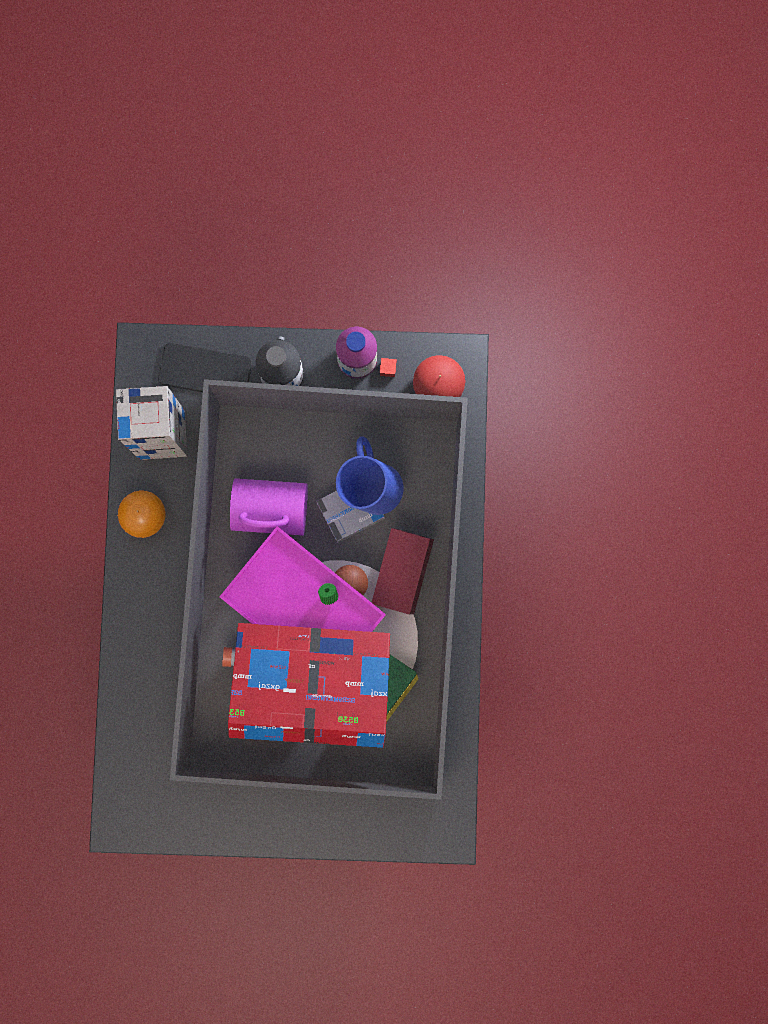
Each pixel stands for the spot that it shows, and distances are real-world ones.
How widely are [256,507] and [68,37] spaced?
1.375 metres

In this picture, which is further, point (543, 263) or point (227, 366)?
point (543, 263)

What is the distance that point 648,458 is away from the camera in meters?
3.131

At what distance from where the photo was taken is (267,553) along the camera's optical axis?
2355 mm

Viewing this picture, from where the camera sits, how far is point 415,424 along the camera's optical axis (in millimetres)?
2492

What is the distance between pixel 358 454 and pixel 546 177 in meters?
1.095

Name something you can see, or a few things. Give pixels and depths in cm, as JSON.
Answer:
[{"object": "phone", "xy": [200, 366], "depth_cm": 249.7}, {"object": "box", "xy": [309, 685], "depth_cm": 226.6}]

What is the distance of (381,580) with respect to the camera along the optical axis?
241.2 cm

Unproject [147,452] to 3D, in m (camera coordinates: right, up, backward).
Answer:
(-0.372, 0.094, -2.421)

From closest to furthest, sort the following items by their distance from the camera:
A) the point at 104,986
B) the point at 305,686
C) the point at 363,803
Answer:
the point at 305,686 < the point at 363,803 < the point at 104,986

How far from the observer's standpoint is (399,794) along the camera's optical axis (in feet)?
7.418

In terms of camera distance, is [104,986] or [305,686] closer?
[305,686]

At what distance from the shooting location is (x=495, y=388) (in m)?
3.147

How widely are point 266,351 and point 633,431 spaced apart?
1.024 meters

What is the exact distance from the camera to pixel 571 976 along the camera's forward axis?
3.014 m

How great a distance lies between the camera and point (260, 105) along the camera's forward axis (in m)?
3.214

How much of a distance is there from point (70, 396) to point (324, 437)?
85.8cm

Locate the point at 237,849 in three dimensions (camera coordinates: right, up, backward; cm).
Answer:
(-23.0, -53.0, -241.9)
